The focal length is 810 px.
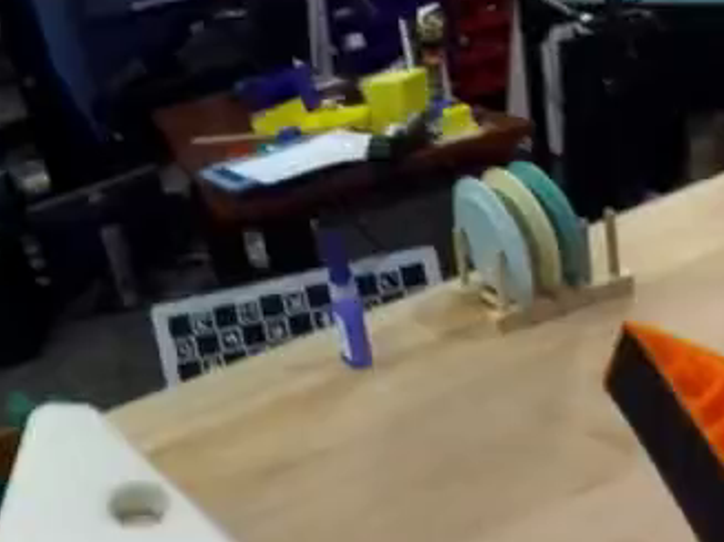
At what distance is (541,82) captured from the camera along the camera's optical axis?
323.9 centimetres

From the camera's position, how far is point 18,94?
3.78 m

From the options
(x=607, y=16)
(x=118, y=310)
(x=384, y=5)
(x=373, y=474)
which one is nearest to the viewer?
(x=373, y=474)

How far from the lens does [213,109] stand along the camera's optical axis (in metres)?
2.66

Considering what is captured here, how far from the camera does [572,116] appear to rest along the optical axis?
2.90 meters

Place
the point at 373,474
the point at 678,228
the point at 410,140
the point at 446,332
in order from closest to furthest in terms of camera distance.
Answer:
the point at 373,474 < the point at 446,332 < the point at 678,228 < the point at 410,140

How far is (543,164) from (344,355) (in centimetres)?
262.4

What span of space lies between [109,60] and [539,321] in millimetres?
3554

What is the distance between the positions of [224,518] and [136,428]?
0.16 metres

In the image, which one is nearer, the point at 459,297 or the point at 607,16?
the point at 459,297

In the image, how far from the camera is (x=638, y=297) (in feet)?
2.30

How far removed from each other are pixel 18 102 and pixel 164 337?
8.364 ft

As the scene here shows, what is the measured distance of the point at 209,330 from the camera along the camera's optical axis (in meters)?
1.76

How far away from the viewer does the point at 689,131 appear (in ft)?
8.67

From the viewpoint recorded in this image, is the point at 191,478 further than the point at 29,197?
No

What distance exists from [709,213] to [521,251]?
27.9 cm

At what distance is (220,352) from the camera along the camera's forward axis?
5.805 feet

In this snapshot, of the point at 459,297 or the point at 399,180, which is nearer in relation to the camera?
the point at 459,297

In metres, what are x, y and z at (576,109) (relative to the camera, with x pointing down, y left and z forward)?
(-0.540, -0.707, 2.875)

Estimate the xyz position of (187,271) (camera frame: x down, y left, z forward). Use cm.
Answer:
(-0.1, 81.0, 366.2)

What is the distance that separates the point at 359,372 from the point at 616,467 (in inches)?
8.72

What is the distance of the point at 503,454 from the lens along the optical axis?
20.92 inches

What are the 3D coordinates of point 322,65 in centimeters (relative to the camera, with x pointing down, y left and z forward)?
(-62.7, 12.7, 249.4)
